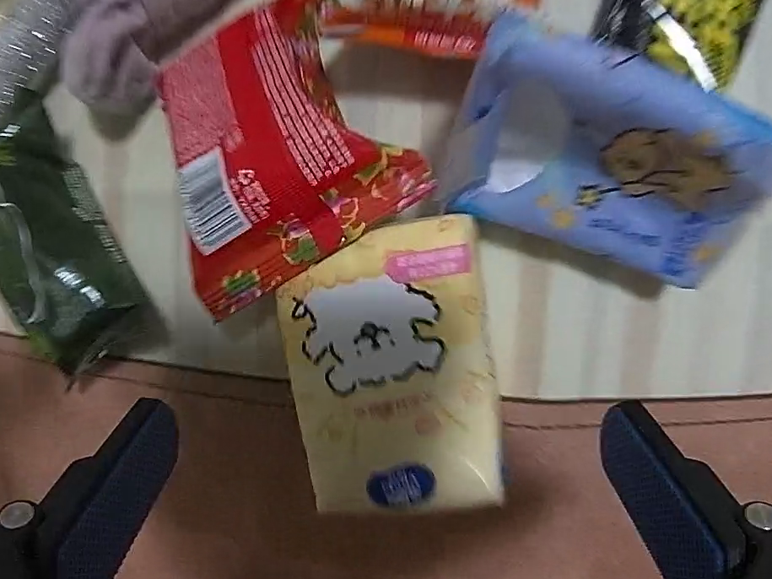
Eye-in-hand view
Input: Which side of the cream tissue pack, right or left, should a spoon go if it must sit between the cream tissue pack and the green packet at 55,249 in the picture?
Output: left
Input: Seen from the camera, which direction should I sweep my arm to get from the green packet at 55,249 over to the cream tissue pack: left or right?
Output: right
